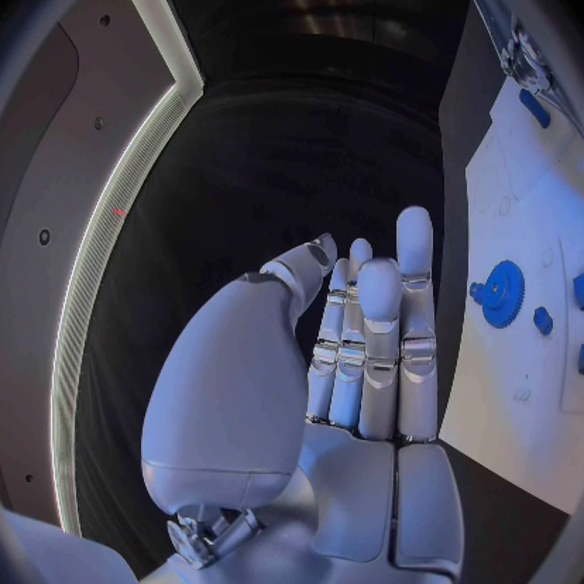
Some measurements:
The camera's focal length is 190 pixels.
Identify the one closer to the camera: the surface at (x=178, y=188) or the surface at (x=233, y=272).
The surface at (x=233, y=272)

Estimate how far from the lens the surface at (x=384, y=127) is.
About 74.3 cm

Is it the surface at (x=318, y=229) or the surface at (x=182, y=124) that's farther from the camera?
The surface at (x=182, y=124)

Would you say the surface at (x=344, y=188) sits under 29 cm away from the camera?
No

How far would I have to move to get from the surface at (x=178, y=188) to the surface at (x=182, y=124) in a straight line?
About 75.7 cm

